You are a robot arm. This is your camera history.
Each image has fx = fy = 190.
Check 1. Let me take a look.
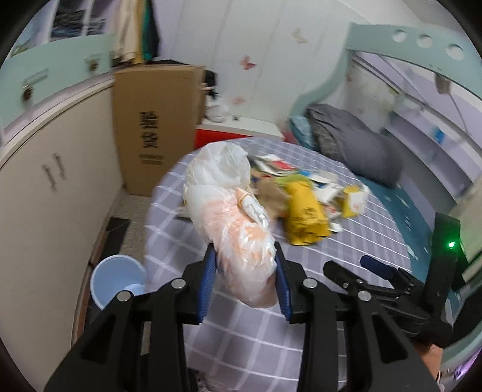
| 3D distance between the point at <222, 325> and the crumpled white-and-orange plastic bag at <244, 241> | 12.5 centimeters. |
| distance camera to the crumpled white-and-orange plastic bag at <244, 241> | 10.4 centimeters. |
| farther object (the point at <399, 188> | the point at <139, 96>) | The point at <399, 188>. |
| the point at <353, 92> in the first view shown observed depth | 132.0 centimeters. |
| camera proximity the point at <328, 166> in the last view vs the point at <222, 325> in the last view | The point at <222, 325> in the last view. |
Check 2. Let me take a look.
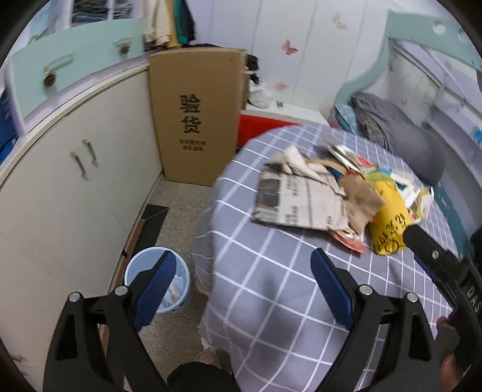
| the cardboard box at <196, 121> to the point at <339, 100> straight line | 122.0 centimeters. |
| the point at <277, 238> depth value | 19.5 centimeters. |
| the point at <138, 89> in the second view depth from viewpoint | 64.8 centimeters. |
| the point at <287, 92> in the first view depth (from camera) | 138.2 centimeters. |
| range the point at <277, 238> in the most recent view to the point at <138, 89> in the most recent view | 89.4 centimeters. |
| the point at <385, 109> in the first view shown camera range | 139.4 centimeters. |
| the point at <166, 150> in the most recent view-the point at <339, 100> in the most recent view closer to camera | The point at <166, 150> in the most recent view. |
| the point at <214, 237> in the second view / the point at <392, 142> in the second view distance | 121.1 centimeters. |
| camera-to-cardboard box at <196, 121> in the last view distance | 86.0 centimeters. |
